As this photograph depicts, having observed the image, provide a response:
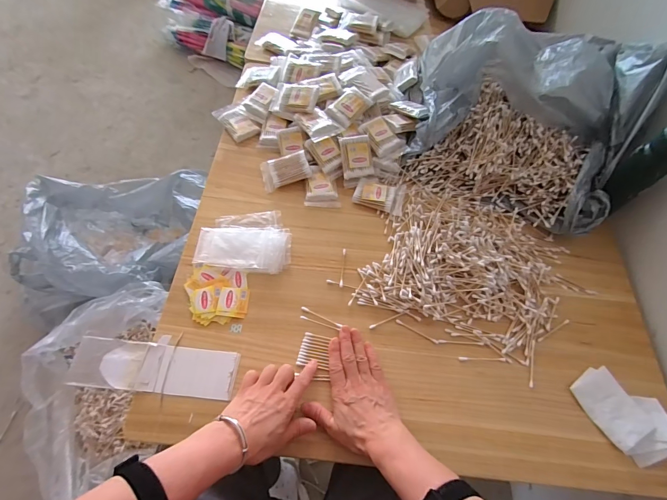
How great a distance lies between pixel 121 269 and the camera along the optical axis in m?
0.839

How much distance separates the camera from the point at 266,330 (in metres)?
0.491

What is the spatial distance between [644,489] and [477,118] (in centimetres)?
57.2

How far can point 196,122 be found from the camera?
4.246 ft

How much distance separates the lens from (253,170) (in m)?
0.624

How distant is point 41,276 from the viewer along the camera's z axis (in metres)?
0.875

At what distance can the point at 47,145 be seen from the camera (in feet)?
4.192

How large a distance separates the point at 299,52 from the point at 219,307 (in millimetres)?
565

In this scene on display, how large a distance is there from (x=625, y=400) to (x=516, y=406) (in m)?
0.136

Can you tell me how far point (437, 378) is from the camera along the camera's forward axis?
0.470 metres

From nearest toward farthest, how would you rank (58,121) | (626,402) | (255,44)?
(626,402)
(255,44)
(58,121)

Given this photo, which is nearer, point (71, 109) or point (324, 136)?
point (324, 136)

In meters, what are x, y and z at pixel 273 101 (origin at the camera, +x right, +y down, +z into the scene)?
(-0.115, -0.286, 0.647)

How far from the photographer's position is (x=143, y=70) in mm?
1505

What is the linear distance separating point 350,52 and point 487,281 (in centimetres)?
54.9

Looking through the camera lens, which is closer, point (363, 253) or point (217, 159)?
point (363, 253)

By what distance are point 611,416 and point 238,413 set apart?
1.546ft

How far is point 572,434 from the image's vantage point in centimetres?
43.8

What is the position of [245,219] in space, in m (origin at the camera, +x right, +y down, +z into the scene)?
(-0.149, -0.052, 0.568)

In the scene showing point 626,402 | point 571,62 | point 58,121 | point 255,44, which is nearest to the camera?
point 626,402

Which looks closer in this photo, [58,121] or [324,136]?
[324,136]

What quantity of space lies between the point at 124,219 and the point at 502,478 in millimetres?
1142

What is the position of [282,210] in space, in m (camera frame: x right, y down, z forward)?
(-0.087, -0.068, 0.579)
